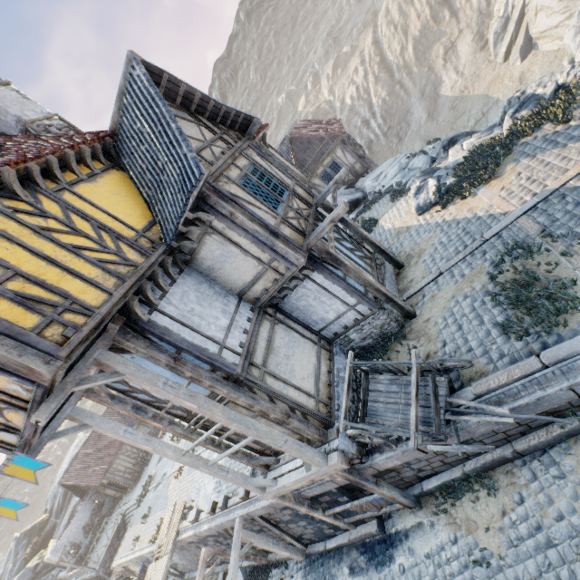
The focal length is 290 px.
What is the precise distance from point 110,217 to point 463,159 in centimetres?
1152

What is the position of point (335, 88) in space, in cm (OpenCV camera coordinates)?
(868, -3826, 5503)

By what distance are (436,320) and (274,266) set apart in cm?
476

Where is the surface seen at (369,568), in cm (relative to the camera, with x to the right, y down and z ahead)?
(241, 848, 882)

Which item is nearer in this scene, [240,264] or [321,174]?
[240,264]

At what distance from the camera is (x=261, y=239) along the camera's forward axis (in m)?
7.24

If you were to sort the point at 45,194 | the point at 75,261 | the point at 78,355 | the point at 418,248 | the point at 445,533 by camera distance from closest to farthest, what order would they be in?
the point at 78,355, the point at 75,261, the point at 45,194, the point at 445,533, the point at 418,248

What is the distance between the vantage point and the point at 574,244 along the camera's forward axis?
241 inches

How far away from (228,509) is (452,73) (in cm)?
4707

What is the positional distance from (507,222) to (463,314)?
2841mm

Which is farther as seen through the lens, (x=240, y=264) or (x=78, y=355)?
(x=240, y=264)

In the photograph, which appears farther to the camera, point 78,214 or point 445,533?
point 445,533

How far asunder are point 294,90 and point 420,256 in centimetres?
7604

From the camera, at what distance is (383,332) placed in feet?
30.0

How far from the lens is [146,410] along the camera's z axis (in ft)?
26.0

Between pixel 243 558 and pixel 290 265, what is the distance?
41.7ft

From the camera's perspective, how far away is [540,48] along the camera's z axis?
84.9 ft

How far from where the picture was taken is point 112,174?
25.2 feet

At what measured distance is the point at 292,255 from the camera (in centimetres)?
739

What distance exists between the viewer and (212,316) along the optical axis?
7500mm

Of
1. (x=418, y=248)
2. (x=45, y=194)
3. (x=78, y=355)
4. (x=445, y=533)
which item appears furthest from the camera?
(x=418, y=248)

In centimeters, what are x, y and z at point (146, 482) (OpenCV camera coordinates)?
(-1201, 1610, 2425)

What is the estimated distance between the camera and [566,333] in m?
5.37
